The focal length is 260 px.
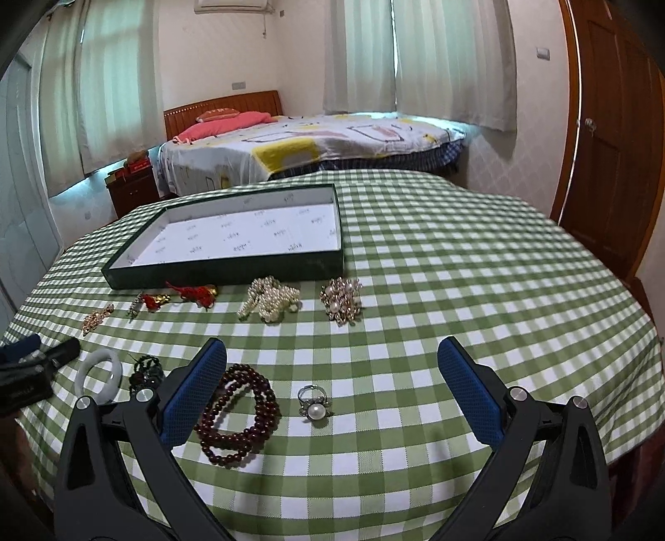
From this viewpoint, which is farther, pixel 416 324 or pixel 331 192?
pixel 331 192

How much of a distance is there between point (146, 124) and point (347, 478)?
272.0 cm

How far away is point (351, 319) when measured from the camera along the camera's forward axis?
0.702ft

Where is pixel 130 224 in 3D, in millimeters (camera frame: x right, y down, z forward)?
(-479, -103, 461)

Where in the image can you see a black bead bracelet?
[146, 373]

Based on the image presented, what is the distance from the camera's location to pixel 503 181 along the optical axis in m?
1.344

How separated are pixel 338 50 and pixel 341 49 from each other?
32 millimetres

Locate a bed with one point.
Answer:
[308,144]

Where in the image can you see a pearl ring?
(315, 403)

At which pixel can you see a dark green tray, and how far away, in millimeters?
(227, 273), 251 millimeters

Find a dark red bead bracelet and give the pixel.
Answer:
(238, 414)

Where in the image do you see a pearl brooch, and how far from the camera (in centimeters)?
[342, 301], 22.0 centimeters

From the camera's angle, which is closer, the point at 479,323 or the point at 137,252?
the point at 479,323

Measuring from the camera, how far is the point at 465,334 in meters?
0.192

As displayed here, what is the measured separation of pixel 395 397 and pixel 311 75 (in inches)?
110.30

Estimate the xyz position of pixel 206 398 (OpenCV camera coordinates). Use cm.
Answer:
(-4.9, 5.1, 8.2)

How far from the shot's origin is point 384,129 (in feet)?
3.689

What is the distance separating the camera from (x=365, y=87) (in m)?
1.629

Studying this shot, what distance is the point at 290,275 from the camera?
255 mm

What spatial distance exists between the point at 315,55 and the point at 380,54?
898 mm

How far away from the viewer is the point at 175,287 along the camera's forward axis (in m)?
0.238

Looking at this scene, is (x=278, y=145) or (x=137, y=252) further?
(x=278, y=145)

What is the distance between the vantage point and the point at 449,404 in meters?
0.144
